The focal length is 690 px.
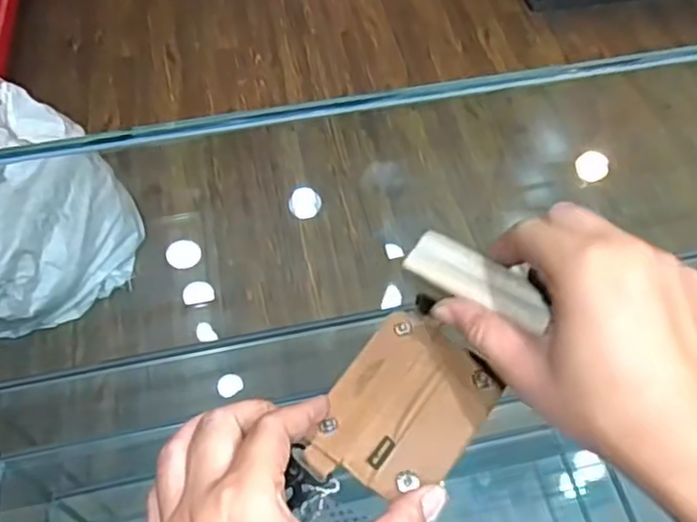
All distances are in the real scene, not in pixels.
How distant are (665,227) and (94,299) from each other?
1.630m

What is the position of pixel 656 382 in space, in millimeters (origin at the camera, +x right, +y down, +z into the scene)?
(136, 53, 300)

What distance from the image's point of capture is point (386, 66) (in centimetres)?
244.2

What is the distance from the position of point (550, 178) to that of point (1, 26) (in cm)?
194.3

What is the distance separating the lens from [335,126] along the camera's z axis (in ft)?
7.344

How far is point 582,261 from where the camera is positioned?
0.316m

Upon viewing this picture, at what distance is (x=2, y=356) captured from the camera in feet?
5.860

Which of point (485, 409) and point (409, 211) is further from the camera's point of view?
point (409, 211)

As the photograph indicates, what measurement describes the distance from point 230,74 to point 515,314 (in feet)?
7.386

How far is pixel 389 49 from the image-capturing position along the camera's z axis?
249.5cm

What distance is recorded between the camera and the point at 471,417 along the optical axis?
0.390m

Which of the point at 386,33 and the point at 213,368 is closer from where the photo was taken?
the point at 213,368

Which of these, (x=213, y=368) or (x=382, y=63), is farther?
(x=382, y=63)

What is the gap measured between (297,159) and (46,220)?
0.795 meters

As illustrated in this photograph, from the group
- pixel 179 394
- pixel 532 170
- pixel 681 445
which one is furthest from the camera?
pixel 532 170

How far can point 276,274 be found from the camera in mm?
1919

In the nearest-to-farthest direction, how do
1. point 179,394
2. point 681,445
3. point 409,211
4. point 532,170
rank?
point 681,445 < point 179,394 < point 409,211 < point 532,170

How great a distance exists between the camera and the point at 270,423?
348mm

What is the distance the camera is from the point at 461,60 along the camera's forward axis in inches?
98.07

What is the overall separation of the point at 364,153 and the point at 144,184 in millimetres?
684

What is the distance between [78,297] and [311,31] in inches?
53.94

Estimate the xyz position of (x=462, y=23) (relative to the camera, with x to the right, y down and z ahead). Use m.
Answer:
(0.446, -0.929, 2.643)

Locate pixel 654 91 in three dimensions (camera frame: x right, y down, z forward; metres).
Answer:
(1.121, -0.622, 2.472)
